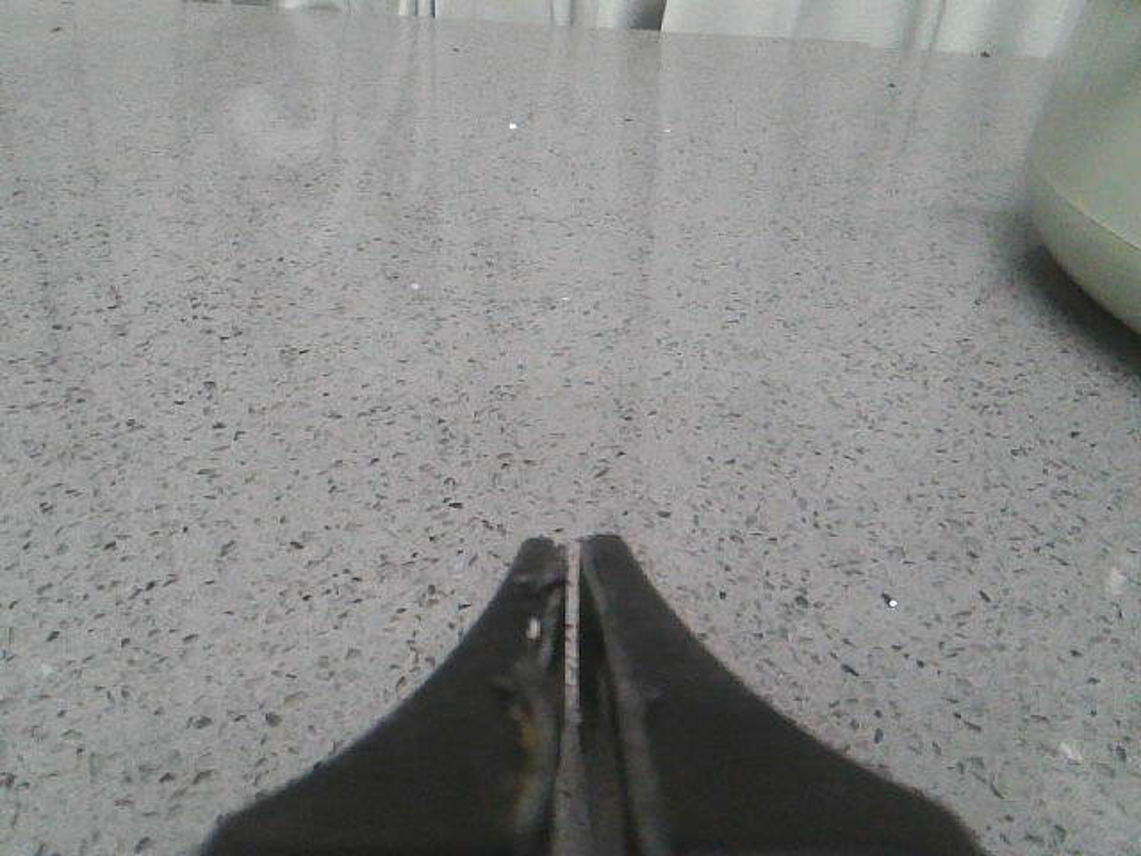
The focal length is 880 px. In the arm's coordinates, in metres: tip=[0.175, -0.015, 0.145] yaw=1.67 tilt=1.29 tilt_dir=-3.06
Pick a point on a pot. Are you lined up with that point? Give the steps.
Pot: pixel (1091, 170)
Where the gripper would land if lowered vertically: (540, 800)
Gap right in the image ≈ 0.146 m
Gap up in the image ≈ 0.163 m
Image right, in the arm's axes = (cos(yaw), sin(yaw)) = (cos(1.67), sin(1.67)) = (-0.099, 0.995)
Image up, in the arm's axes = (-sin(yaw), cos(yaw)) = (-0.995, -0.099)
Move = gap right · image right + gap up · image up = 0.146 · (-0.099, 0.995) + 0.163 · (-0.995, -0.099) = (-0.177, 0.129) m
Target = tip + move = (0.175, -0.015) + (-0.177, 0.129) = (-0.002, 0.114) m
Distance to move = √((-0.177)² + 0.129²) = 0.219 m
Lined up (within 0.02 m)? 0.219 ≥ 0.02, so no
